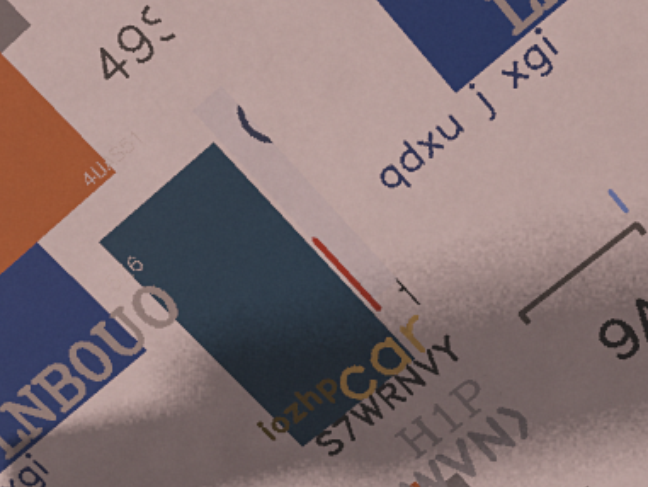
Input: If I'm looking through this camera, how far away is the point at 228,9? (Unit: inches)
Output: Around 4.7 in.
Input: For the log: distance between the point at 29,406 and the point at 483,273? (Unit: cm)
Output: Just about 5.1 cm.
